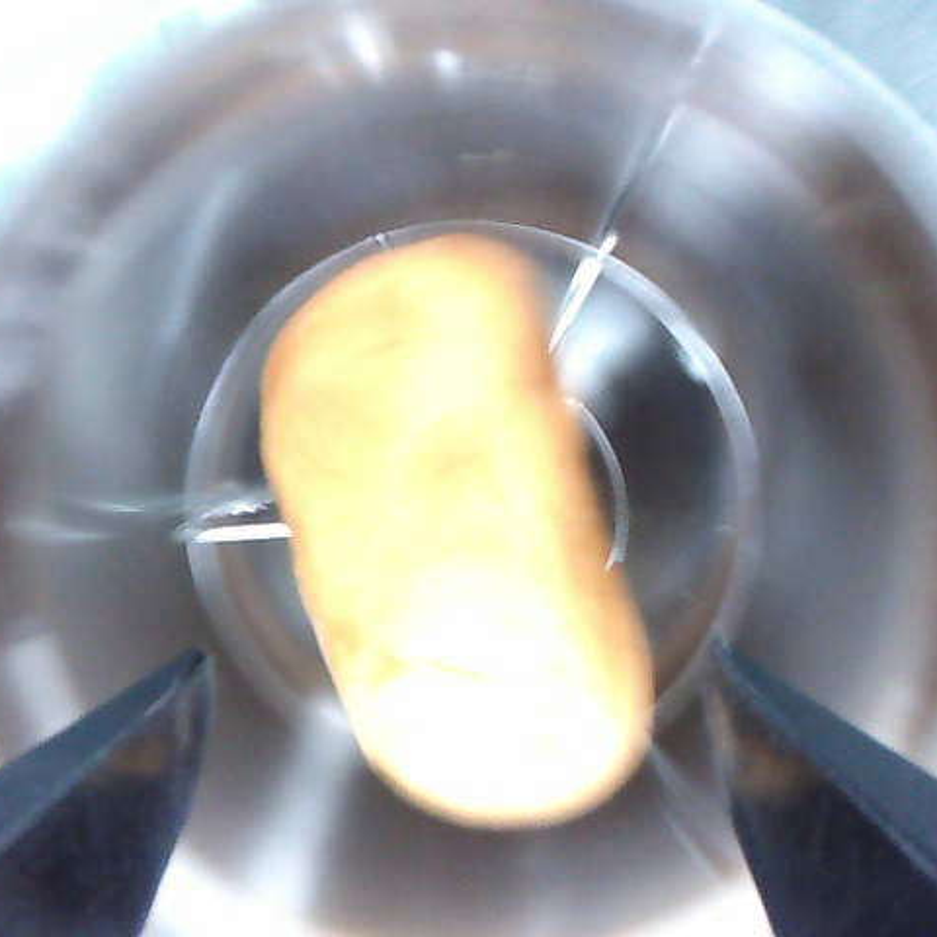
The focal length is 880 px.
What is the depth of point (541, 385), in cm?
12.8
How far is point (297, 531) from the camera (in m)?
0.131
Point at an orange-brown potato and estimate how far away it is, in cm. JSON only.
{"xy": [446, 524], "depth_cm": 12.5}
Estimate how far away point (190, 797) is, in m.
0.112
